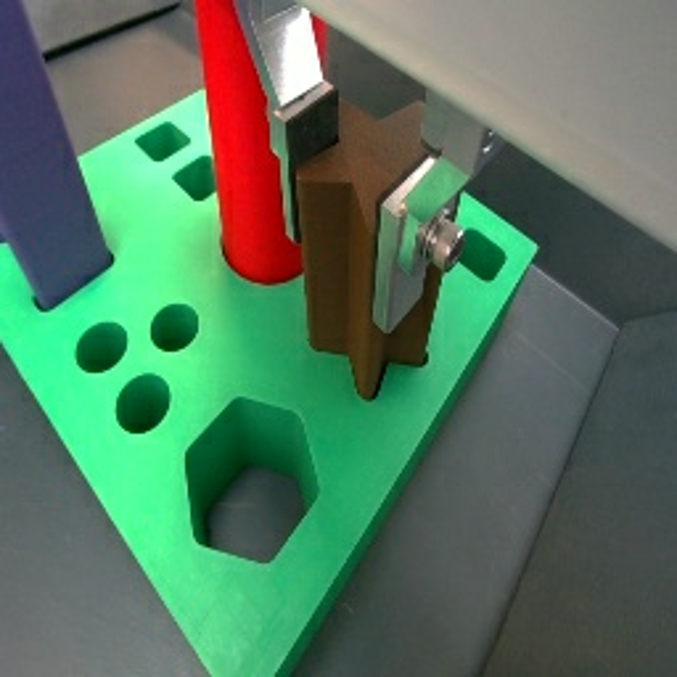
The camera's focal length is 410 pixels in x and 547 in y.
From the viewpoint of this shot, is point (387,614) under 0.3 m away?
Yep.

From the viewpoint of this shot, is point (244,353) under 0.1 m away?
Nope.

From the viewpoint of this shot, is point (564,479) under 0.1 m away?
Nope.

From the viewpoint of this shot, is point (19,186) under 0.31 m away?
Yep.

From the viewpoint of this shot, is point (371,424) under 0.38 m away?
Yep.

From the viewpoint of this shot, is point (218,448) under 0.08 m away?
Nope.

